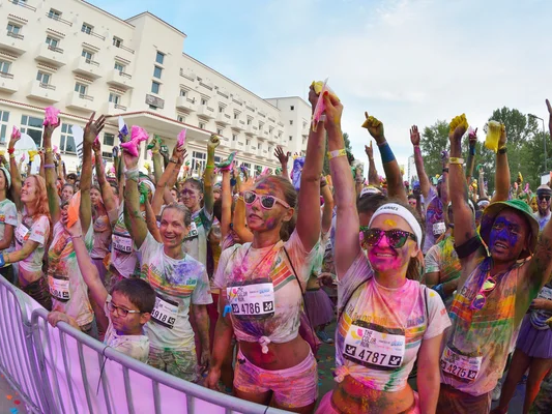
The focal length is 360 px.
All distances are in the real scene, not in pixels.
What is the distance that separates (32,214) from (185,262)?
227 centimetres

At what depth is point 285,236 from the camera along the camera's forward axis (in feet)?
9.71

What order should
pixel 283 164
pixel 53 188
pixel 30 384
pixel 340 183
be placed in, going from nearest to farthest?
pixel 340 183 < pixel 30 384 < pixel 53 188 < pixel 283 164

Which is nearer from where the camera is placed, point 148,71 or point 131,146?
point 131,146

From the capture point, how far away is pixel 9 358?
3002 millimetres

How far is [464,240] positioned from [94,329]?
150 inches

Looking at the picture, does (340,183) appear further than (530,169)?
No

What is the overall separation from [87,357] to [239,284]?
35.9 inches

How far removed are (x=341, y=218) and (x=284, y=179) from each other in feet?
1.69

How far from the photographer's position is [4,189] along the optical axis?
14.1ft

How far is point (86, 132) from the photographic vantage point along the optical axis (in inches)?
118

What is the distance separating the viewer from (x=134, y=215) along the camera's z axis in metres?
2.77

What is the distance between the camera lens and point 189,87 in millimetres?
39890

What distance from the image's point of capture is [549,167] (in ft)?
116

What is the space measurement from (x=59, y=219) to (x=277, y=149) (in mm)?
2329

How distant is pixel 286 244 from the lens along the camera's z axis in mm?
2025

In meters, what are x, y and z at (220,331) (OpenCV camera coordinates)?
(-0.34, 0.77, 2.23)

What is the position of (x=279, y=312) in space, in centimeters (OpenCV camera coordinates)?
(2, 55, 191)

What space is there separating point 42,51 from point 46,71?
1483 millimetres

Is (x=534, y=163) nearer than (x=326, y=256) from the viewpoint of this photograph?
No

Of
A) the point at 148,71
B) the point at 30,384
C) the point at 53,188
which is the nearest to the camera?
the point at 30,384

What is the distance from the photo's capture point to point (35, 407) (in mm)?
2665

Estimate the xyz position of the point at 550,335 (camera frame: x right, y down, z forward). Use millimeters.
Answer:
(2112, 992, 2794)
